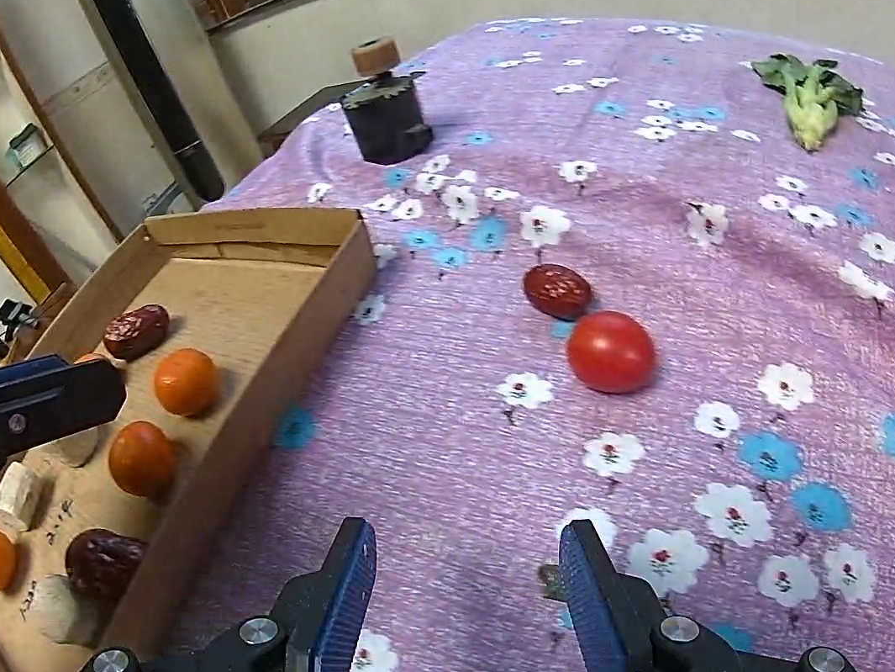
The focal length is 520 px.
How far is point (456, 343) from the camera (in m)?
0.225
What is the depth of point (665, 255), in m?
0.212
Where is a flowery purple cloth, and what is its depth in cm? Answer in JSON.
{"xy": [868, 455], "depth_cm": 14.1}
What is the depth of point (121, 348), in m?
0.256
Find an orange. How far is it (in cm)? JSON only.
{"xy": [186, 375], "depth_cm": 21.7}
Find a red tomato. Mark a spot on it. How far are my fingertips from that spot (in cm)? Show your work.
Where the fingertips would meet: at (468, 541), depth: about 12.9 cm
Red tomato: at (611, 352), depth: about 17.6 cm
Forward = object depth - fingertip depth = 17.6 - 12.9 = 4.7 cm
Right of the fingertips: about 5.0 cm
Down from the fingertips: about -5.2 cm
Distance = sqrt(forward^2 + right^2 + down^2) = sqrt(4.7^2 + 5.0^2 + (-5.2)^2) = 8.6 cm
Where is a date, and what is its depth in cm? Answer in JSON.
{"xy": [135, 333], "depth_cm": 25.6}
